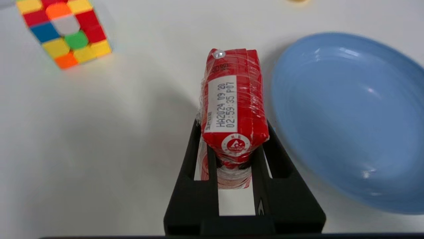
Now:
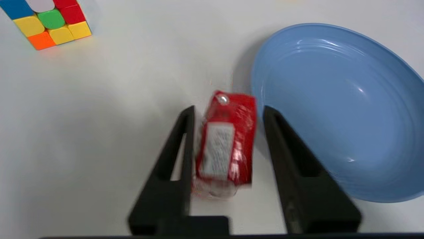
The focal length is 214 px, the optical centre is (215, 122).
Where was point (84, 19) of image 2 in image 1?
[105, 37]
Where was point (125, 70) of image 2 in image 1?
[146, 85]
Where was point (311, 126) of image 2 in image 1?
[330, 137]
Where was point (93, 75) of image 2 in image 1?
[115, 92]
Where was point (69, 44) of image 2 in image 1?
[91, 62]
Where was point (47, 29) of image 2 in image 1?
[71, 50]
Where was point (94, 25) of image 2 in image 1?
[114, 42]
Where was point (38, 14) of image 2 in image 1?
[65, 35]
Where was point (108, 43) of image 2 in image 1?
[128, 59]
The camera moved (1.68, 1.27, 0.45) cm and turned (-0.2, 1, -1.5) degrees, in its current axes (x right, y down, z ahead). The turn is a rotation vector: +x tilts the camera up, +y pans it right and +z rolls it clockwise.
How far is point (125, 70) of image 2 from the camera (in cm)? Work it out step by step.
In image 1: (146, 85)
Lens distortion: small
Corrected for the turn = (146, 85) rotated by (0.2, -1, 1.5) degrees = (143, 82)
Disparity in x = 143 - 125 = 18 px
Pixels from centre = 143 - 215 = -72 px
Depth = (focal length × move right - pixels from centre × move ahead) / disparity = (214 × 1.68 - (-72) × 0.45) / 18 = (359.52 - (-32.4)) / 18 = 391.92 / 18 = 21.8 cm
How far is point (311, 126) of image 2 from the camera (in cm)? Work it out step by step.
In image 1: (330, 137)
Lens distortion: small
Corrected for the turn = (330, 137) rotated by (0.2, -1, 1.5) degrees = (325, 139)
Disparity in x = 325 - 311 = 14 px
Pixels from centre = 325 - 215 = 110 px
Depth = (focal length × move right - pixels from centre × move ahead) / disparity = (214 × 1.68 - 110 × 0.45) / 14 = (359.52 - 49.5) / 14 = 310.02 / 14 = 22.1 cm
